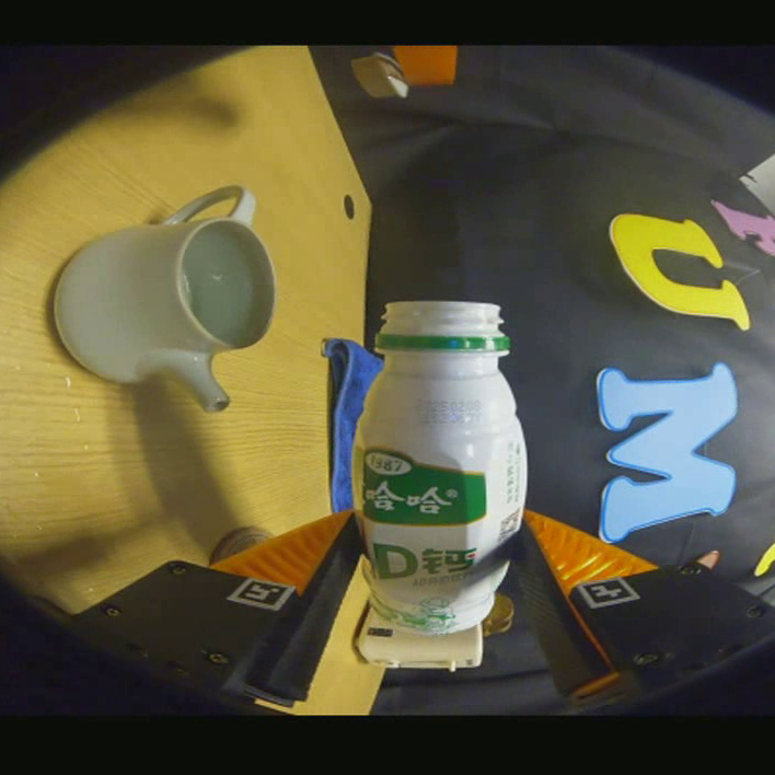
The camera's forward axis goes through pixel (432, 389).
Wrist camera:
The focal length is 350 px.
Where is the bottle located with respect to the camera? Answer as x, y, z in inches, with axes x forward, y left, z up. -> (3.8, 0.0, -0.7)
